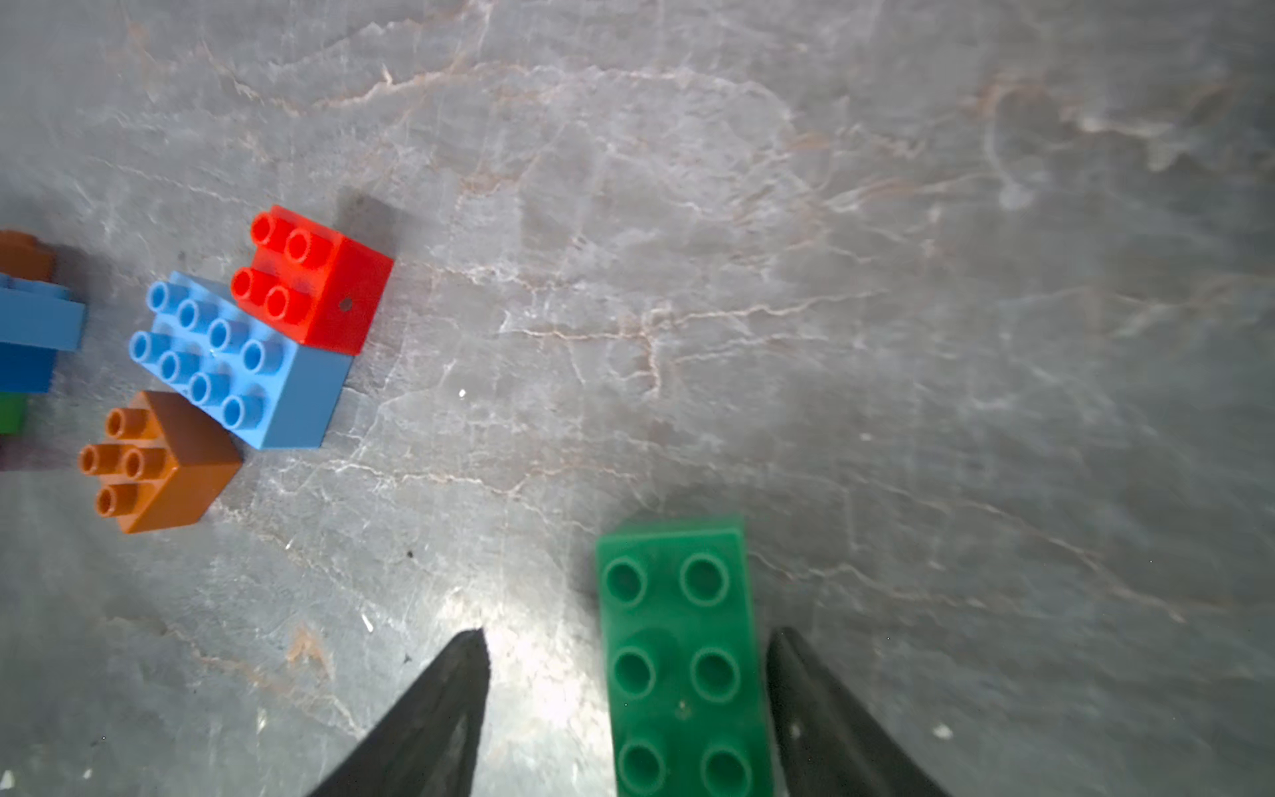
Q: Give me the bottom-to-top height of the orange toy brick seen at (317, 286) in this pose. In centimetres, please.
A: About 2.3 centimeters
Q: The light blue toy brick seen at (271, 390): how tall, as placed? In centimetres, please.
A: About 2.3 centimeters
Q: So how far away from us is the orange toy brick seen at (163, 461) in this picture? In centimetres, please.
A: About 14.2 centimeters
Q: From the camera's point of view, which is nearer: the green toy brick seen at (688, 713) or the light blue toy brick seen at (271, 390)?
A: The green toy brick
